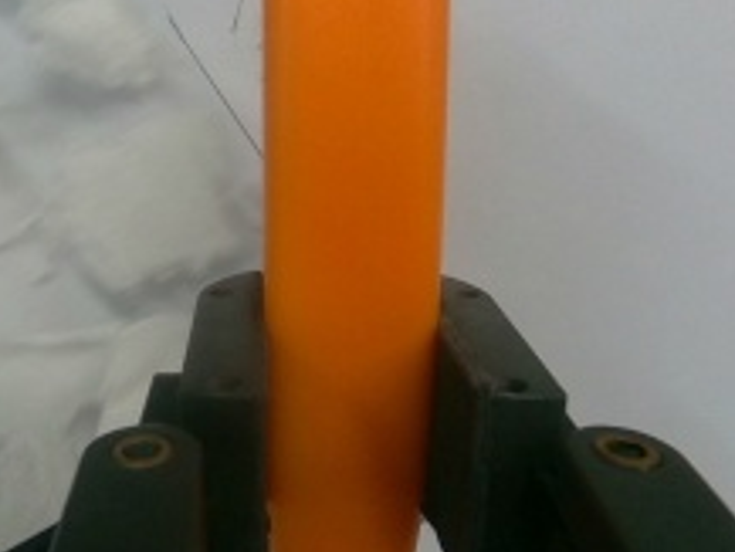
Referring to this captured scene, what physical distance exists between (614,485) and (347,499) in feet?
0.116

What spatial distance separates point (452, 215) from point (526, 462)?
0.447 feet

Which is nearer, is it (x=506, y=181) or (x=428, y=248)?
(x=428, y=248)

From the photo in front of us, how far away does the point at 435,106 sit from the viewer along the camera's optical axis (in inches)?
3.42

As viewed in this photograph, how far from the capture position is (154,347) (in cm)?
18.3

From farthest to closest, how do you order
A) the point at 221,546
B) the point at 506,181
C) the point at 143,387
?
the point at 506,181 → the point at 143,387 → the point at 221,546

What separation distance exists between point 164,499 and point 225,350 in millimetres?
24

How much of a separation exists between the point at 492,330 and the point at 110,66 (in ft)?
0.547

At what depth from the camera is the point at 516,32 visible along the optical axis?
0.788ft

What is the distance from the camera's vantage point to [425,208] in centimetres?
8.8

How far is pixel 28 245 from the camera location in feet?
0.623

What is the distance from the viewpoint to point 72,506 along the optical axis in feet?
0.196

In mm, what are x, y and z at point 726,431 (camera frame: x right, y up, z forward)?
(87, -39, 192)

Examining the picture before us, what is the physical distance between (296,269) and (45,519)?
4.50 inches

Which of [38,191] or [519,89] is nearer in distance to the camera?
[38,191]

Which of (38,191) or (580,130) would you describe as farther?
(580,130)

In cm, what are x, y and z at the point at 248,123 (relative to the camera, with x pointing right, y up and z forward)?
(-3.5, 4.5, 21.6)

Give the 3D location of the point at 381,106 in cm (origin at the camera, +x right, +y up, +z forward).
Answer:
(0.1, 1.9, 8.5)

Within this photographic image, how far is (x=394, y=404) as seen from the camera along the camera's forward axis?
0.300 ft

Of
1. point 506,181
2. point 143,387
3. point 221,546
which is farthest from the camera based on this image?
point 506,181

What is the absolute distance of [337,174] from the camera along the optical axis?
8.5cm

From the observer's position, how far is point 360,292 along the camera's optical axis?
8.8 centimetres

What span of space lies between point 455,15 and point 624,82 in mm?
56
